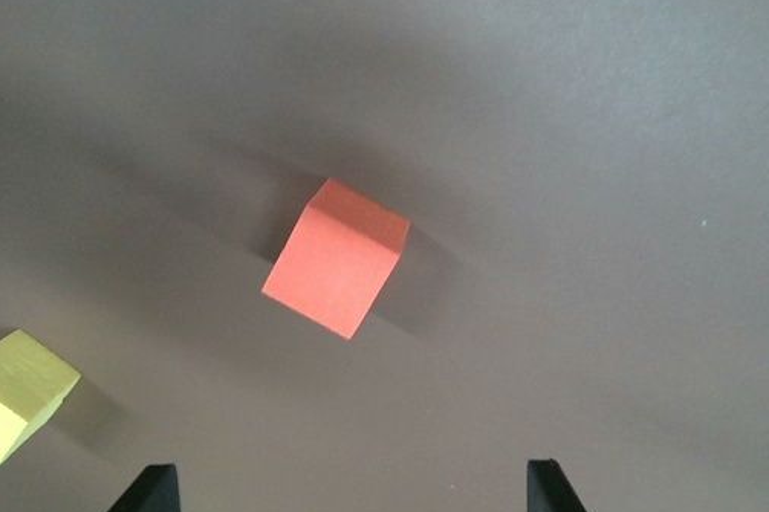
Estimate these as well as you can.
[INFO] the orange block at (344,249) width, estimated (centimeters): 6
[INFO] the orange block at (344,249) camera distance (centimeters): 32
